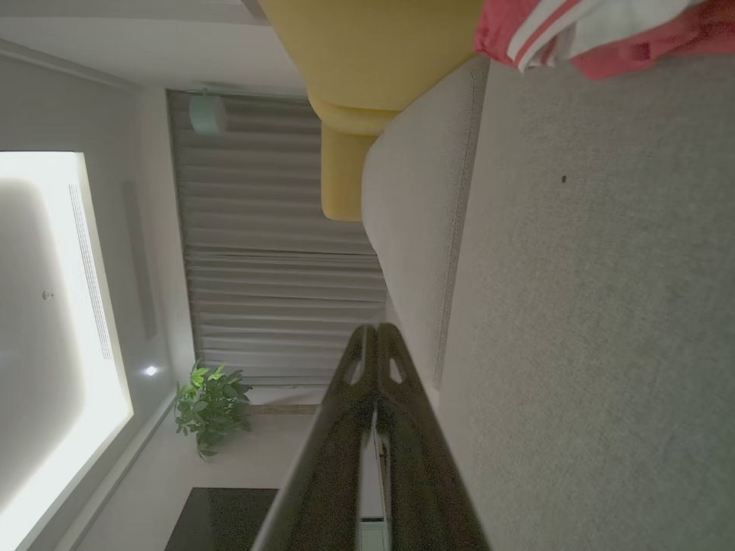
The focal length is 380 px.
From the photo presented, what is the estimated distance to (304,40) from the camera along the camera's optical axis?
686mm

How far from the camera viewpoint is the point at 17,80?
2.111m

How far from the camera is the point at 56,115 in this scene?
241.7 cm

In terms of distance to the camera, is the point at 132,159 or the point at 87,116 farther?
the point at 132,159

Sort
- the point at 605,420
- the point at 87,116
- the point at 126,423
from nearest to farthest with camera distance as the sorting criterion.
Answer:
the point at 605,420, the point at 87,116, the point at 126,423

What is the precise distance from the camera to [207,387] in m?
3.340

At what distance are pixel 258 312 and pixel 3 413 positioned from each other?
6.886 ft

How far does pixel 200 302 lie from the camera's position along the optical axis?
3.835 meters

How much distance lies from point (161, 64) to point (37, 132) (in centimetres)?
83.8

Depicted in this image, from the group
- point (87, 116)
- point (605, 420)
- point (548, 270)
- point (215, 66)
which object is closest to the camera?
point (605, 420)

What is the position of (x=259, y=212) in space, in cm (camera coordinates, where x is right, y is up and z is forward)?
(-101.0, 58.9, 362.2)

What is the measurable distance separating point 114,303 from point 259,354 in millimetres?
1463

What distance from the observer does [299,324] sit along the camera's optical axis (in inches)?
156.39

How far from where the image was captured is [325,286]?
12.692 ft

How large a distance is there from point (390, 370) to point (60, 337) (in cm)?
336.8

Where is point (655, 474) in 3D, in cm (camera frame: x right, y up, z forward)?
(10.9, -7.5, 13.2)

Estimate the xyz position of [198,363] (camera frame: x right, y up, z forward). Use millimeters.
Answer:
(-1825, -950, 4032)

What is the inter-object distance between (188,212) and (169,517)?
2.556m

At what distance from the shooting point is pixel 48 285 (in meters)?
2.509

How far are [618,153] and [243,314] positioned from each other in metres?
4.007

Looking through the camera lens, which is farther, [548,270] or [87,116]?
[87,116]

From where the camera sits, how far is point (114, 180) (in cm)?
304.8
